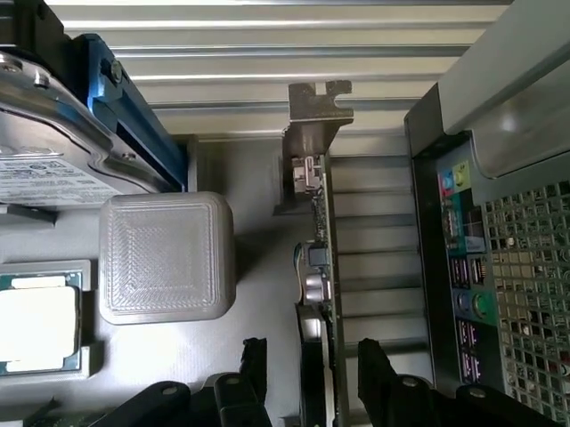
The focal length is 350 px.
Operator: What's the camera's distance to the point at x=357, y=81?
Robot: about 24.1 cm
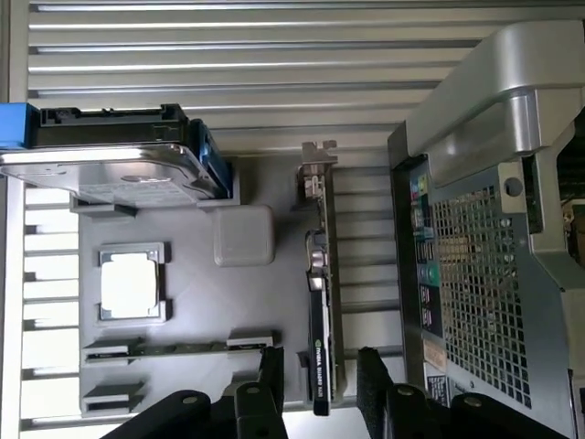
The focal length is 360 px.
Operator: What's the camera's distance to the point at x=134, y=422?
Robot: about 8.3 cm
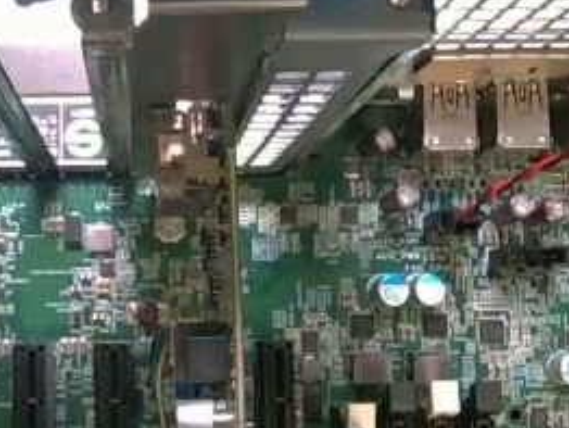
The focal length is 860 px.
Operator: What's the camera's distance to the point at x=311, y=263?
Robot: about 22.8 cm
